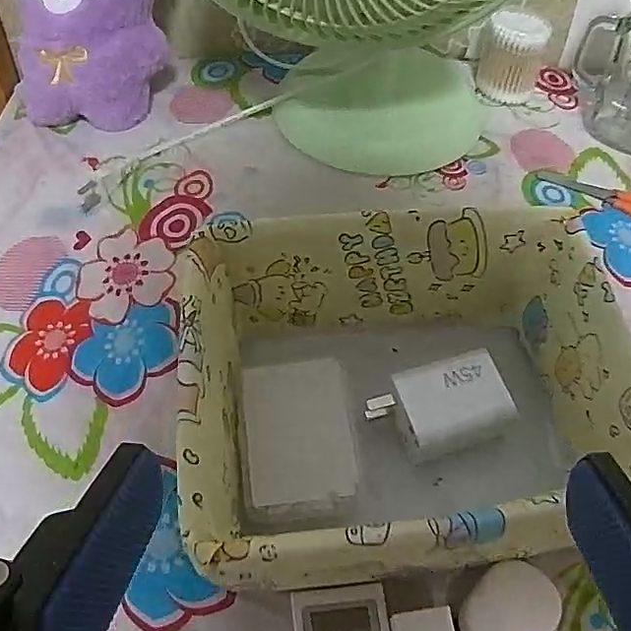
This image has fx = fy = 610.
Prompt: Suppose a light puff of air blows the flat white pack at <299, 439> slightly toward the camera's left. Do the flat white pack at <299, 439> and the white charger at <447, 400> end up further apart or closer together?
Response: Further apart

Prompt: Would you be wrong to say the white charger at <447, 400> is in neither the centre nor the right of the picture?
Response: Yes

